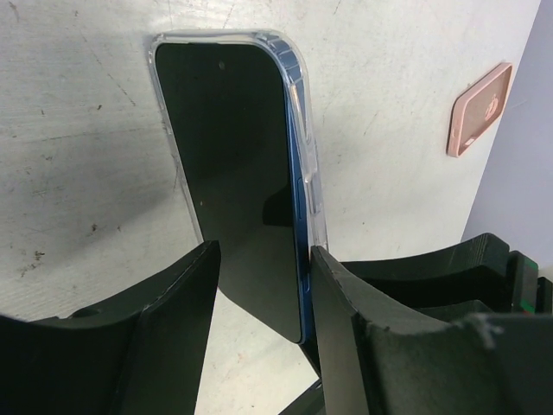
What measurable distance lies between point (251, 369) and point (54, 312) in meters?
0.18

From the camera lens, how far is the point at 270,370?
12.26 inches

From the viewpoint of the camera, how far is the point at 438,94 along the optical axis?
34.2 centimetres

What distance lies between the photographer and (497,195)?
62.2cm

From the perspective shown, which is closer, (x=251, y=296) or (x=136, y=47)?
(x=136, y=47)

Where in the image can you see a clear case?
[298, 96]

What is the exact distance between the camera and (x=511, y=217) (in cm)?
61.7

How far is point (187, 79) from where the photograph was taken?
0.437 feet

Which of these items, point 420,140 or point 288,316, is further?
point 420,140

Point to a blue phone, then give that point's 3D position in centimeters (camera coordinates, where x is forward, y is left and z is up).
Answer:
(234, 173), at (14.2, 1.7, 1.6)

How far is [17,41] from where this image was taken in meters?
0.11

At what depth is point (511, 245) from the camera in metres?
0.63

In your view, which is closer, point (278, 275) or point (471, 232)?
point (278, 275)

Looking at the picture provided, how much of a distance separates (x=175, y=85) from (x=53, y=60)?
43 millimetres

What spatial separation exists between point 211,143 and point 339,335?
0.310 feet

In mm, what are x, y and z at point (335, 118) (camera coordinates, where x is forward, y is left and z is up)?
(243, -44, 66)

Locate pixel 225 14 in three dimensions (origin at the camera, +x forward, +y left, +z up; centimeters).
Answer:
(16.0, 2.3, 9.3)

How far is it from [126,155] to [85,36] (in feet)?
0.16

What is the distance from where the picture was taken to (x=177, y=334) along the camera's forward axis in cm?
9.1
